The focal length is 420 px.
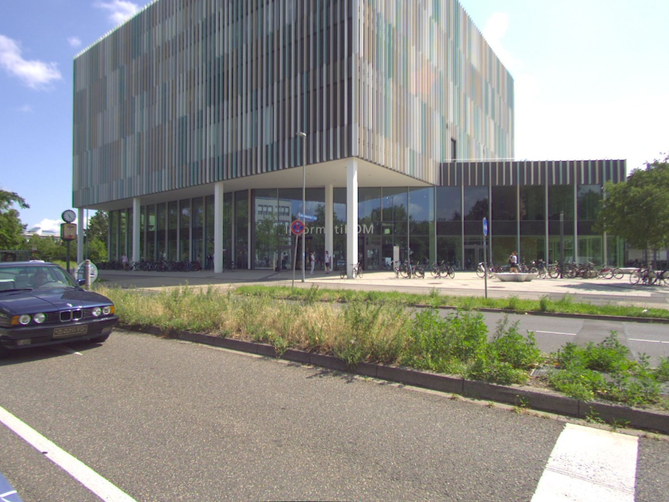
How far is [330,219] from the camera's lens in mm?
38968

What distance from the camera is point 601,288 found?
1917cm

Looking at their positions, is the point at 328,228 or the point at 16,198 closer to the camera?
the point at 328,228

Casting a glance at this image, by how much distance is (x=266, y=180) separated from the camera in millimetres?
35346

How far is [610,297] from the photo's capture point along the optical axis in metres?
15.9

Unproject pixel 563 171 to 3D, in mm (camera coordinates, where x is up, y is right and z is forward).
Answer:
(7103, 20985, 39980)

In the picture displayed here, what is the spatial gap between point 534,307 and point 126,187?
44.8 m

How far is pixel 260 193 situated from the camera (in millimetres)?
41968

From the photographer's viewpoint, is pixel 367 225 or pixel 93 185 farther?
pixel 93 185

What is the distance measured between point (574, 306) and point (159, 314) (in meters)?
11.0

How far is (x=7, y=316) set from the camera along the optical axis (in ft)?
19.6

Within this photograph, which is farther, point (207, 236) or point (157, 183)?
point (207, 236)

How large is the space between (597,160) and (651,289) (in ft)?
83.2

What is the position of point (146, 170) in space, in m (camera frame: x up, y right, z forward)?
(8.35, -19.98, 42.97)

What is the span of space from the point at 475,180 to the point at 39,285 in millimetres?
38145

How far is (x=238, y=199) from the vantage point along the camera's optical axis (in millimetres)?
46023

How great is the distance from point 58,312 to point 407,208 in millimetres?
35745

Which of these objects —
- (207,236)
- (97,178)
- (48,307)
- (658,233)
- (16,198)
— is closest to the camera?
(48,307)

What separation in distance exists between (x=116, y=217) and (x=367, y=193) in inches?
1411

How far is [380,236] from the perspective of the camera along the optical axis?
132ft

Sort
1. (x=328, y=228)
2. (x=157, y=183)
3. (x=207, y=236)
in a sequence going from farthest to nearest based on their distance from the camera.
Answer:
(x=207, y=236) > (x=157, y=183) > (x=328, y=228)

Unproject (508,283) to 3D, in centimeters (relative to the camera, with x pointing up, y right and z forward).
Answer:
(-166, 898, 2237)

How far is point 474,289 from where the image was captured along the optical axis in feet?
65.2
